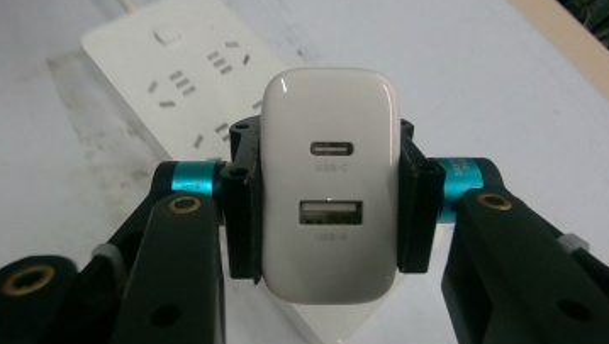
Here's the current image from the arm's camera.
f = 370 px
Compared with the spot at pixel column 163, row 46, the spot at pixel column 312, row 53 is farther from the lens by 2.3 inches.
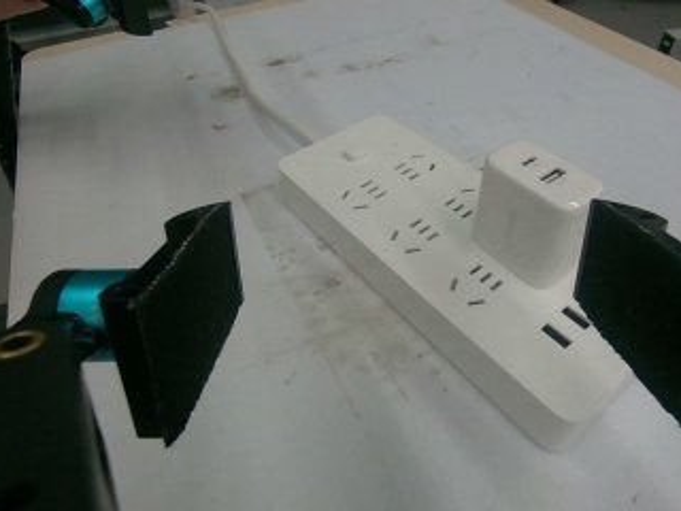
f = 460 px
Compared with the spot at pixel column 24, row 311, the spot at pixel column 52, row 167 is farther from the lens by 3.7 inches.
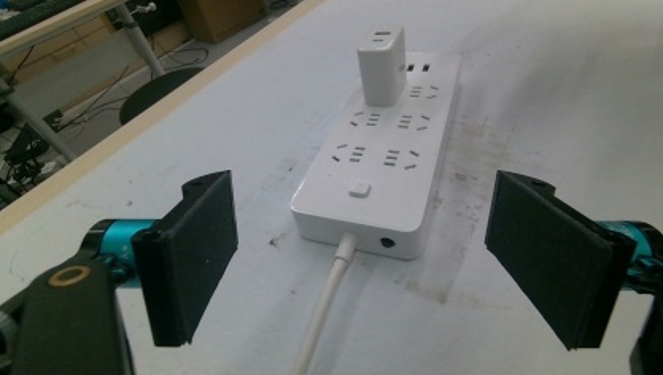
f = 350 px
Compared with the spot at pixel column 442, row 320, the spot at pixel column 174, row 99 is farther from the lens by 10.3 inches.
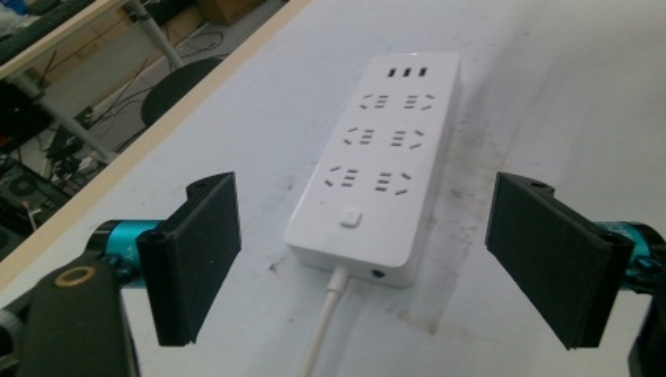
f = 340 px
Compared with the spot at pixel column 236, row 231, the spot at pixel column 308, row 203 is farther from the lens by 5.4 inches.
